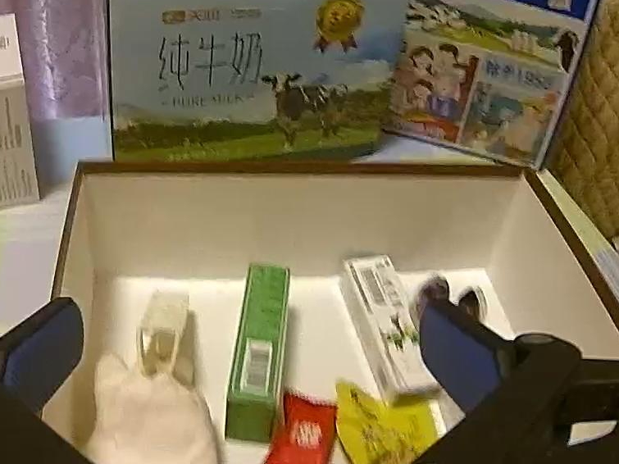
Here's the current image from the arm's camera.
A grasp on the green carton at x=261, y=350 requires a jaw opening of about 31 mm.
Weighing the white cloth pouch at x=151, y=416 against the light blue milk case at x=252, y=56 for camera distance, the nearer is the white cloth pouch.
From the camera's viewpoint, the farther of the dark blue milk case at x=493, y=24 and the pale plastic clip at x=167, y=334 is the dark blue milk case.
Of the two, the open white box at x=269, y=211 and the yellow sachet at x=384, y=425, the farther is the open white box.
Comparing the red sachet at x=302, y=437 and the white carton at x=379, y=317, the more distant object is the white carton.
